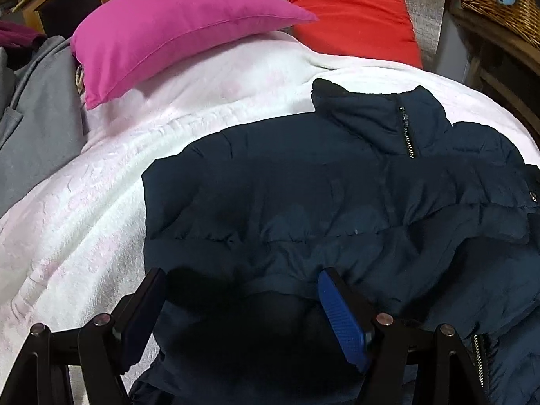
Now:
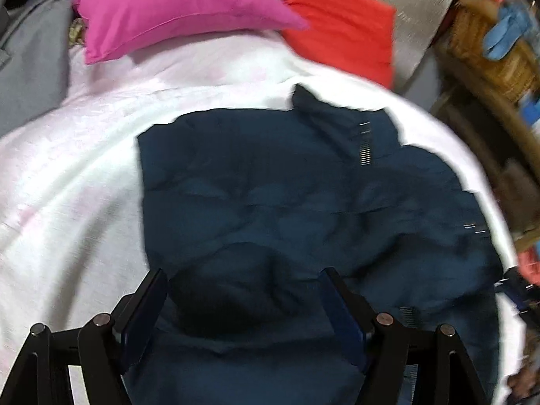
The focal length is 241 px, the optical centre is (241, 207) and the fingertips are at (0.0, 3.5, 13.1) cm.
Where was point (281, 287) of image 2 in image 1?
[310, 339]
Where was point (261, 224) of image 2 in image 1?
[283, 265]
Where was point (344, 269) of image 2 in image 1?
[396, 305]
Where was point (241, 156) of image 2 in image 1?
[250, 181]
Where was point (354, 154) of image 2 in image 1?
[393, 148]
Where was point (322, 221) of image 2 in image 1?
[362, 247]
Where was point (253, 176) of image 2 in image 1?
[270, 204]
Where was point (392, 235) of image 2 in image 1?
[453, 245]
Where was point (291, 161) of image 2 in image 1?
[313, 176]
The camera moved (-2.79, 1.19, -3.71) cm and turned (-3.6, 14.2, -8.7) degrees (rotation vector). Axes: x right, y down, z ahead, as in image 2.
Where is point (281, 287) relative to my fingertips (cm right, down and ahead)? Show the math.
In image 1: (310, 339)
Lens distortion: large, but it mostly cancels out here
With the camera's turn undone = (310, 339) rotated by (3.6, -14.2, 8.7) degrees = (229, 321)
Parallax in x = 229 − 281 = -52 px
Pixels from centre = 229 − 241 = -12 px
Depth = (focal length × move right − pixels from centre × move ahead) ÷ parallax = (241 × (-2.79) − (-12) × (-3.71)) ÷ (-52) = (-672.39 − 44.52) ÷ (-52) = -716.91 ÷ (-52) = 13.8 cm
Right of the camera ≈ 2.4 cm
Down from the camera ≈ 4.8 cm
Offset = (right, down, depth) − fingertips = (2.4, 4.8, 13.8) − (0.0, 3.5, 13.1) = (2.4, 1.3, 0.7) cm
Between the fingers? maybe
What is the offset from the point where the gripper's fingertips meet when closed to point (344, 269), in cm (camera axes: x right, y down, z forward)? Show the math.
In image 1: (396, 305)
Lens distortion: too large to triangulate
Estimated depth ≈ 14.5 cm
Right of the camera ≈ 6.8 cm
Down from the camera ≈ 4.1 cm
Offset = (right, down, depth) − fingertips = (6.8, 4.1, 14.5) − (0.0, 3.5, 13.1) = (6.8, 0.6, 1.4) cm
Between the fingers? no
